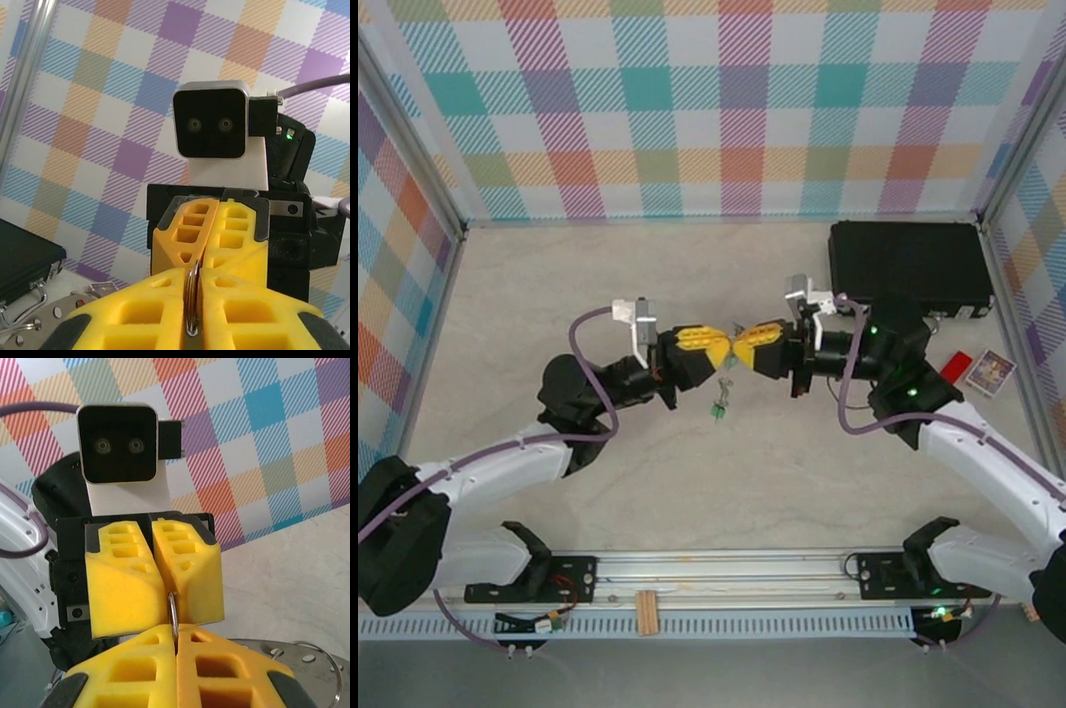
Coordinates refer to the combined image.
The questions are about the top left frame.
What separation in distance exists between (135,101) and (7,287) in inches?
18.90

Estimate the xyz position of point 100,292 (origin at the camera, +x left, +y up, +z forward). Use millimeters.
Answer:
(160, -251, 619)

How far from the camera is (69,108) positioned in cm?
75.8

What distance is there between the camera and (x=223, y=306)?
0.067 meters

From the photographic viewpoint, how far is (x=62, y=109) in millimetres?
761

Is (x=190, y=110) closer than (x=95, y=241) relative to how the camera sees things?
Yes

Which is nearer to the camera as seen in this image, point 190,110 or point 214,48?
point 190,110

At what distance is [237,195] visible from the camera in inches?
6.19

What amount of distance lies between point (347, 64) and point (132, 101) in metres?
0.522

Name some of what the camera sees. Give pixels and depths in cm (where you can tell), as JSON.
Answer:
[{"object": "black case", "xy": [1, 266], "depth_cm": 51.3}, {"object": "keyring", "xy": [193, 295]}]

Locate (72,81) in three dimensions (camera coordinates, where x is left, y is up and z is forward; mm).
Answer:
(264, 242, 751)

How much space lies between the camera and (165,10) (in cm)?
70.0

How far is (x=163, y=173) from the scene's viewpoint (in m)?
0.728

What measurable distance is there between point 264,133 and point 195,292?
0.104 meters

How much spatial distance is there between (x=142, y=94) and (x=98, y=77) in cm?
12.3

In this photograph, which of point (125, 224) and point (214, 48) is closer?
point (214, 48)

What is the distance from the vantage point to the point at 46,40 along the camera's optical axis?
75.0cm

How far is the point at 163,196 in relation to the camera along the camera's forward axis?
0.178m
